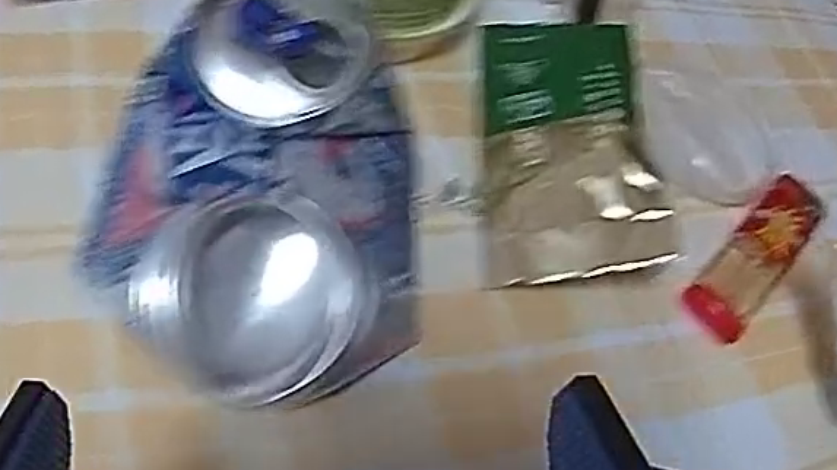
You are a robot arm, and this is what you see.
Input: Hey, can you tell me if the green packet is wider than 5 in? Yes or no?
Output: No.
Input: Would the green packet need to be nudged right or left to be horizontally centred in the image?
Output: Left.
